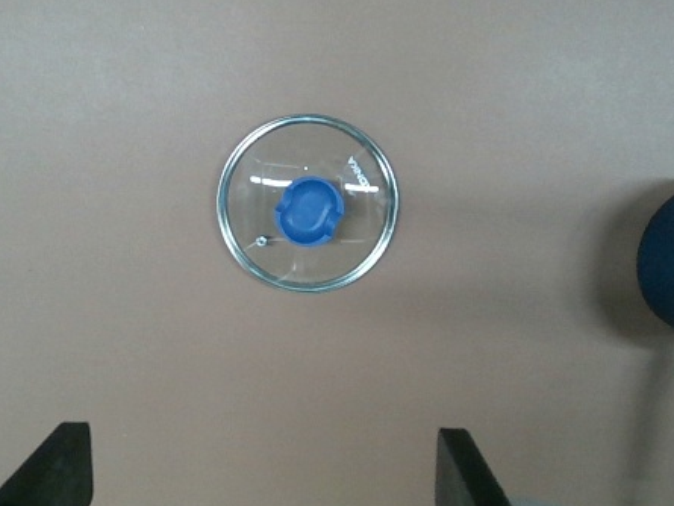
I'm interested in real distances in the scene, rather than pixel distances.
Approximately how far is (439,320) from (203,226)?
254 mm

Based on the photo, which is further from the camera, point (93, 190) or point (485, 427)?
point (485, 427)

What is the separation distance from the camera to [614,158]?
0.58 metres

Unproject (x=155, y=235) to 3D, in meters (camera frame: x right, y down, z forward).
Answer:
(-0.178, -0.017, 0.563)

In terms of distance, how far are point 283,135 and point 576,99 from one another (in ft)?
0.92

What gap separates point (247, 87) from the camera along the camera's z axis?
1.774 feet

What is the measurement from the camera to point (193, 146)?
54.8 cm

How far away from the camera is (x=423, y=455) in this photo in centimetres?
63.1

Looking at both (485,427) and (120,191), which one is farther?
(485,427)

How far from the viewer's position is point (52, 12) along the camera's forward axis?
0.51 metres

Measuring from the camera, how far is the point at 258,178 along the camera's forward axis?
1.833 ft

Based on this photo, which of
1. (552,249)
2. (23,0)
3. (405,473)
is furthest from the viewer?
(405,473)

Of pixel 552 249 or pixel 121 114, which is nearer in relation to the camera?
pixel 121 114

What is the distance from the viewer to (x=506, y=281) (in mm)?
598

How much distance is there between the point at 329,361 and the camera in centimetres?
60.3

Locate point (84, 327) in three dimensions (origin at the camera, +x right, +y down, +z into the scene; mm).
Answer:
(-255, 76, 578)

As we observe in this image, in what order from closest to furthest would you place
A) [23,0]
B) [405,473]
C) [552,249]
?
[23,0] < [552,249] < [405,473]

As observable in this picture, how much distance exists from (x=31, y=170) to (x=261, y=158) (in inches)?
8.71

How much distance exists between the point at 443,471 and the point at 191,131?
0.46 metres

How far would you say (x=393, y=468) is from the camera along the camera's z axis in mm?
632

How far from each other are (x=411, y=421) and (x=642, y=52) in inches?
16.74

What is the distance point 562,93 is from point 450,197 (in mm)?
143

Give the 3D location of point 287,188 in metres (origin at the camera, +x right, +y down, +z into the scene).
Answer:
(-0.049, -0.062, 0.562)
